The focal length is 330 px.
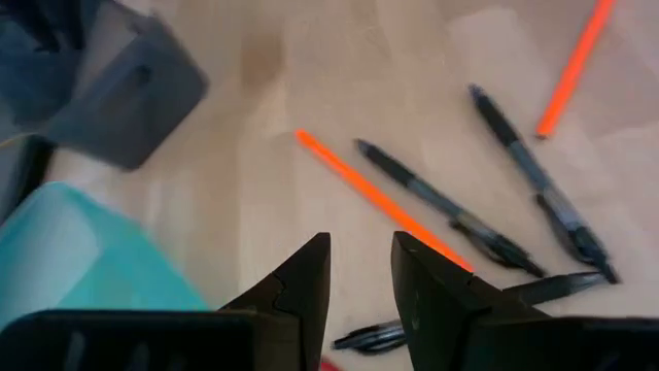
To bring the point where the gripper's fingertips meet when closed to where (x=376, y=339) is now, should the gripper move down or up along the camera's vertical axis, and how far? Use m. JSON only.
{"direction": "down", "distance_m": 0.065}

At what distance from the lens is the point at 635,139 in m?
0.187

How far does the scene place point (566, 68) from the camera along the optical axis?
216mm

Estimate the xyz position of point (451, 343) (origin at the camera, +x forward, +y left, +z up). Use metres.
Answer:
(0.065, -0.023, -0.030)

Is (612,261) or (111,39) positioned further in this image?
(111,39)

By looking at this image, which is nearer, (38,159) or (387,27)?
(387,27)

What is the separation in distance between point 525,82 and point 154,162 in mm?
317

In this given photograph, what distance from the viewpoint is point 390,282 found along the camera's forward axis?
0.200 m

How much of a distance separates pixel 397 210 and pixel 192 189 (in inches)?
7.03

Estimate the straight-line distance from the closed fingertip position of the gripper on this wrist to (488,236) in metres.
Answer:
0.110

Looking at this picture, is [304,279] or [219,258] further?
[219,258]

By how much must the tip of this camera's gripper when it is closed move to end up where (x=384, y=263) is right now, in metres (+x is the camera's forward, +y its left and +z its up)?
(0.097, -0.022, -0.027)

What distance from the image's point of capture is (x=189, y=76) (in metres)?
0.306

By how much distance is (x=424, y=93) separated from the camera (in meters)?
0.247

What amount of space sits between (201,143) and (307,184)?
0.122 m

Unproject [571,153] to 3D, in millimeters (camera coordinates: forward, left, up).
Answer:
(196, -142, 21)

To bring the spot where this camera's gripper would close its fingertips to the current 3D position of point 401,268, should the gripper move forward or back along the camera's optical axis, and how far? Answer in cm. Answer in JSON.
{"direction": "back", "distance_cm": 1.8}

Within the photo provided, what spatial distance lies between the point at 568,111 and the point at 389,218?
13.0 centimetres

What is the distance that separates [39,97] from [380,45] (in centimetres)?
37.4

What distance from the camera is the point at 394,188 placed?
0.736 ft

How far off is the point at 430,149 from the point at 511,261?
8.6 cm

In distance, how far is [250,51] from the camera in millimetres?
336

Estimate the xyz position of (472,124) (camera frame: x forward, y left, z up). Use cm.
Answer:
(22.5, -9.4, 4.4)

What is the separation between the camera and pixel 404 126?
0.242 m

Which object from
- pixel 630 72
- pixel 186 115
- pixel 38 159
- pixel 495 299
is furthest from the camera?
pixel 38 159

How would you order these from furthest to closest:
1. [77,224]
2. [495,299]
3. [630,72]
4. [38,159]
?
[38,159], [77,224], [630,72], [495,299]

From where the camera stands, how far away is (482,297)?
0.209 ft
